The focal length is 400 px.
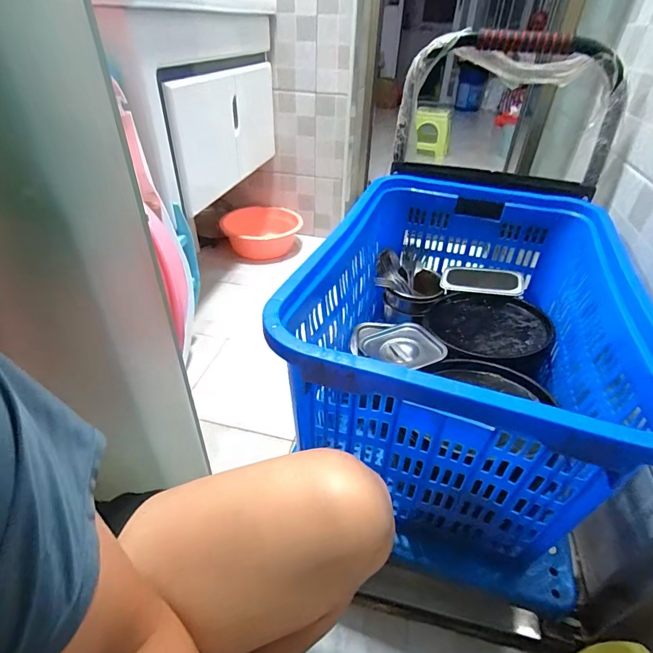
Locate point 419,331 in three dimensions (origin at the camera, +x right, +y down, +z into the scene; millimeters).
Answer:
(179, 10, 765)

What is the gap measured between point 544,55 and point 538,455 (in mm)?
809

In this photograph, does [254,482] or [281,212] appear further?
[281,212]

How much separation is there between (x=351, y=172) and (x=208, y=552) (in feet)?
5.104

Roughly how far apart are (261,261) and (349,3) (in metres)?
0.868

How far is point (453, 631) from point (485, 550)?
0.200 metres

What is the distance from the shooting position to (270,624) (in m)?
0.337

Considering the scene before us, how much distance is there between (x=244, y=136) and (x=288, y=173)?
14.76 inches

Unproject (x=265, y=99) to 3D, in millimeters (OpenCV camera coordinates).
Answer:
(-204, -759, 1322)

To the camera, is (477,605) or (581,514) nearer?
(581,514)

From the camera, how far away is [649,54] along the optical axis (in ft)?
2.630

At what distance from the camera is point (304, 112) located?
1453mm

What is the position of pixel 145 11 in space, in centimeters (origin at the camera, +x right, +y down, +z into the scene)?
(-34.9, -60.9, 76.6)

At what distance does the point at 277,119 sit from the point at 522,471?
144.3cm

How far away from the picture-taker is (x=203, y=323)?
125.6 cm

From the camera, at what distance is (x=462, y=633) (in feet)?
2.136

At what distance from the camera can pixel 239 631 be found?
1.102 ft

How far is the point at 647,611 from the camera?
0.513 meters

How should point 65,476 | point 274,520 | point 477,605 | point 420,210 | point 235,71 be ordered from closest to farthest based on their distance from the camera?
point 65,476, point 274,520, point 477,605, point 420,210, point 235,71

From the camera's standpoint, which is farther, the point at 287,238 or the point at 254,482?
the point at 287,238

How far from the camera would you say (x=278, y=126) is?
1.485 meters

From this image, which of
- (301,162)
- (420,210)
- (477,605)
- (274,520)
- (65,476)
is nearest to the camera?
(65,476)

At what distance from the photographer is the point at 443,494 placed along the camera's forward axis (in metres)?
0.532
